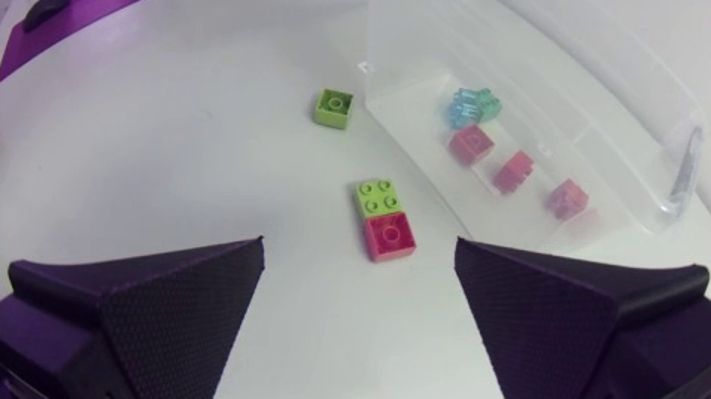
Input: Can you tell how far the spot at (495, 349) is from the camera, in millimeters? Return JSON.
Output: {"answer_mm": 79}
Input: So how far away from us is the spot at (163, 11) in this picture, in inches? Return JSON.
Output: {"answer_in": 16}
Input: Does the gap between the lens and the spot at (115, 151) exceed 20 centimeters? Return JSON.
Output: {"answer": true}
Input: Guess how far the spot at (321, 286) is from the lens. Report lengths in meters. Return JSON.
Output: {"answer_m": 0.26}
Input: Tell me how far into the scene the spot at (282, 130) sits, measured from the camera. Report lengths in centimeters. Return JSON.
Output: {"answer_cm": 32}
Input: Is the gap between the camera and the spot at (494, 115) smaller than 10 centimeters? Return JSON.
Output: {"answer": false}
